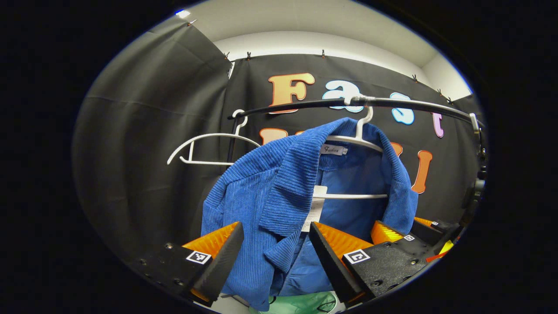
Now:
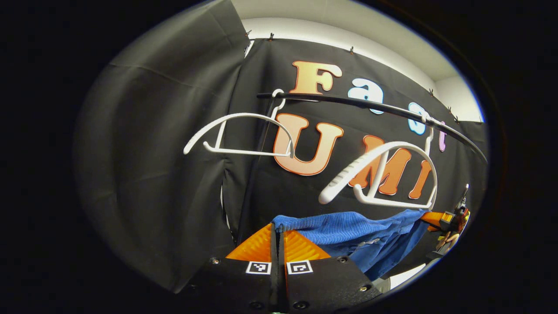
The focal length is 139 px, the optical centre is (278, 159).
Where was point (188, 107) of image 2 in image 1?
[182, 132]
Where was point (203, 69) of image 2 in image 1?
[190, 98]
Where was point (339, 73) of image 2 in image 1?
[312, 80]
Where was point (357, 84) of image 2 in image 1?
[331, 87]
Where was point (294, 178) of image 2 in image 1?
hidden
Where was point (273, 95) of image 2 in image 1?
[234, 115]
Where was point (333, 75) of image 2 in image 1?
[306, 83]
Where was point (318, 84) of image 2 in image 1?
[292, 95]
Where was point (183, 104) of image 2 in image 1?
[177, 130]
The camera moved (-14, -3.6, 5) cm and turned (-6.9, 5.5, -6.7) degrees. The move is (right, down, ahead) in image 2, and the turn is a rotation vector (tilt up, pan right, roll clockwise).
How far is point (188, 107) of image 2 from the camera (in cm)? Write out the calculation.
Match in image 1: (182, 132)
Lens distortion: too large to triangulate
Estimated depth ≈ 43.3 cm
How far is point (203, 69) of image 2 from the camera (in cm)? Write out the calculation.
Match in image 1: (190, 98)
Lens distortion: too large to triangulate
Estimated depth ≈ 42.5 cm
